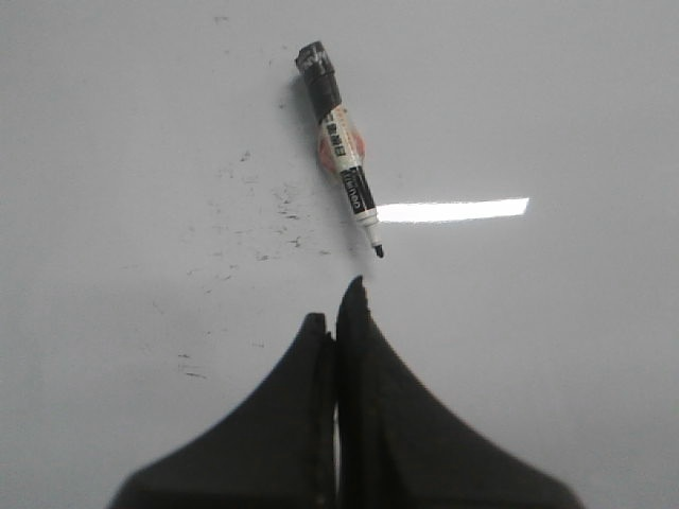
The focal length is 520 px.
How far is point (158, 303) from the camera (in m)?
0.334
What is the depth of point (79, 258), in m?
0.334
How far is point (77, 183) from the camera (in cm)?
33.6
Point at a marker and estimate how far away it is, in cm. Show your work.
Location: (341, 142)
Endpoints: (314, 42), (360, 224)
Span in pixels = sqrt((360 - 314)^2 + (224 - 42)^2) = 188 px
Physical span: about 11.2 cm
Distance = focal length * physical span / span in pixels = 520 * 11.2 / 188 = 31.0 cm
